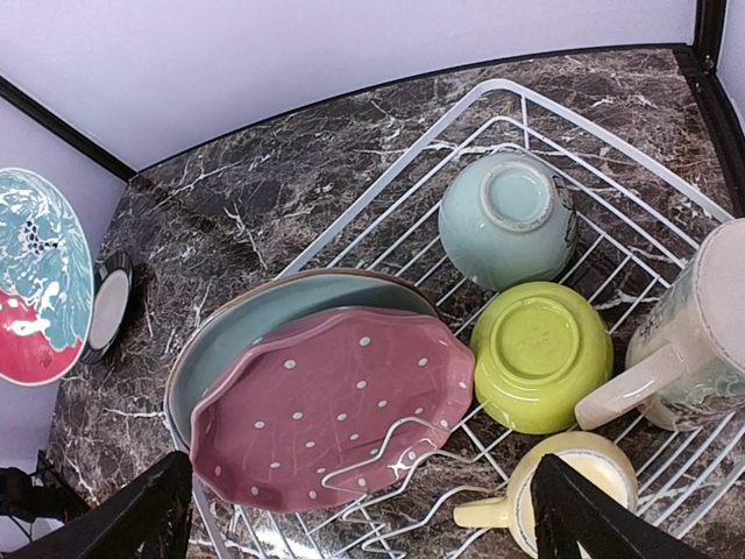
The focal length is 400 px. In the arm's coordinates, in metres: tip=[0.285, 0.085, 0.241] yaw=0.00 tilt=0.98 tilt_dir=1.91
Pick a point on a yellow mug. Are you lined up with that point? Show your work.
Yellow mug: at (588, 453)
Spot straight below the gripper: (497, 462)
Offset right in the picture ≈ 0.063 m
Offset up in the picture ≈ 0.000 m
Picture right, in the arm's axes = (cos(yaw), sin(yaw)) = (cos(0.00), sin(0.00)) = (1.000, 0.000)
Picture up, in the arm's axes = (-sin(yaw), cos(yaw)) = (0.000, 1.000)
Move = offset right × picture right + offset up × picture up = 0.063 × (1.000, 0.000) + 0.000 × (0.000, 1.000) = (0.063, 0.000) m
Target = tip + move = (0.285, 0.085) + (0.063, 0.000) = (0.348, 0.085) m
Length of the move = √(0.063² + 0.000²) = 0.063 m
Lined up (within 0.02 m)? 0.063 ≥ 0.02, so no
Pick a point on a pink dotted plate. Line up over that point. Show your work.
Pink dotted plate: at (304, 408)
Spot straight below the gripper: (497, 462)
Offset right in the picture ≈ -0.086 m
Offset up in the picture ≈ 0.036 m
Picture right, in the arm's axes = (cos(yaw), sin(yaw)) = (cos(0.00), sin(0.00)) = (1.000, 0.000)
Picture up, in the arm's axes = (-sin(yaw), cos(yaw)) = (0.000, 1.000)
Move = offset right × picture right + offset up × picture up = -0.086 × (1.000, 0.000) + 0.036 × (0.000, 1.000) = (-0.086, 0.036) m
Target = tip + move = (0.285, 0.085) + (-0.086, 0.036) = (0.199, 0.121) m
Length of the move = √((-0.086)² + 0.036²) = 0.093 m
Lined up before moving (within 0.02 m)? 0.093 ≥ 0.02, so no
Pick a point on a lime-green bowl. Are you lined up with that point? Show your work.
Lime-green bowl: at (541, 346)
Spot straight below the gripper: (497, 462)
Offset right in the picture ≈ 0.046 m
Offset up in the picture ≈ 0.071 m
Picture right, in the arm's axes = (cos(yaw), sin(yaw)) = (cos(0.00), sin(0.00)) = (1.000, 0.000)
Picture up, in the arm's axes = (-sin(yaw), cos(yaw)) = (0.000, 1.000)
Move = offset right × picture right + offset up × picture up = 0.046 × (1.000, 0.000) + 0.071 × (0.000, 1.000) = (0.046, 0.071) m
Target = tip + move = (0.285, 0.085) + (0.046, 0.071) = (0.331, 0.156) m
Length of the move = √(0.046² + 0.071²) = 0.085 m
Lined up (within 0.02 m)? 0.085 ≥ 0.02, so no
